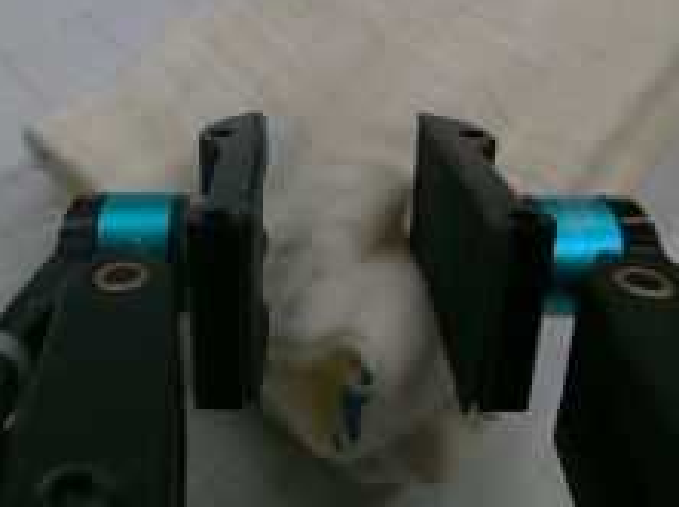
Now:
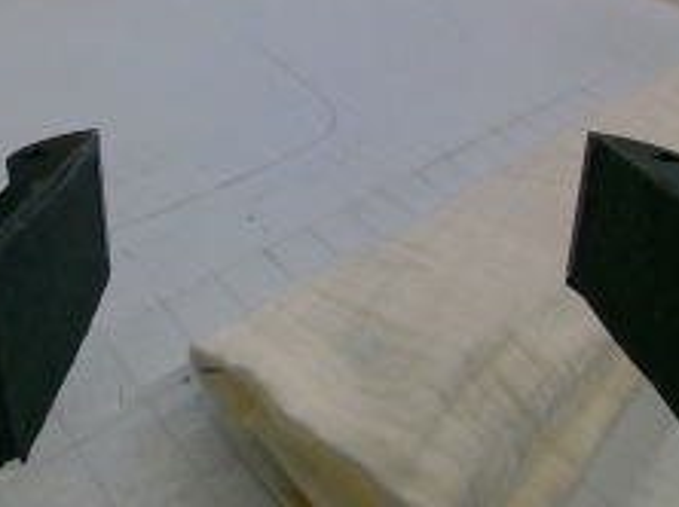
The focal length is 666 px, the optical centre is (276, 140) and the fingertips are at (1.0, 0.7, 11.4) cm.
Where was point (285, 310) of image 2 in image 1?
[165, 67]
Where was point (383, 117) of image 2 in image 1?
out of view
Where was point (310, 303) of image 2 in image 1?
[199, 58]
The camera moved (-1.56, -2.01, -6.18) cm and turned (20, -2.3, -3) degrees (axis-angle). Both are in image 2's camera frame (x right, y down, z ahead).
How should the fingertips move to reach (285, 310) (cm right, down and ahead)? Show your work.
In image 1: (165, 67)
Lens distortion: small
Without the rotation = (165, 67) rotated by (-20, 2.3, 3) degrees = (188, 297)
Parallax in x = 188 - 285 = -97 px
Pixels from centre = 188 - 276 = -88 px
Depth = (focal length * move right - pixels from centre * move ahead) / parallax = (666 * (-1.56) - (-88) * (-6.18)) / (-97) = (-1038.96 - 543.84) / (-97) = -1582.8 / (-97) = 16.3 cm
Right of the camera = (x - centre x) * depth / focal length = (285 - 276) * 16.3 / 666 = 0.2 cm
Down from the camera = (y - centre y) * depth / focal length = (310 - 140) * 16.3 / 666 = 4.2 cm
Offset = (right, down, depth) - fingertips = (0.2, 4.2, 16.3) - (1.0, 0.7, 11.4) = (-0.8, 3.5, 4.9) cm
Between the fingers? no
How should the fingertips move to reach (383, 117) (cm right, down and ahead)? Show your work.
In image 1: out of view, so can't triangulate
Depth ~ 29.0 cm
Right of the camera = (x - centre x) * depth / focal length = (383 - 276) * 29.0 / 666 = 4.7 cm
Down from the camera = (y - centre y) * depth / focal length = (117 - 140) * 29.0 / 666 = -1.0 cm
Offset = (right, down, depth) - fingertips = (4.7, -1.0, 29.0) - (1.0, 0.7, 11.4) = (3.7, -1.7, 17.6) cm
Between the fingers? no
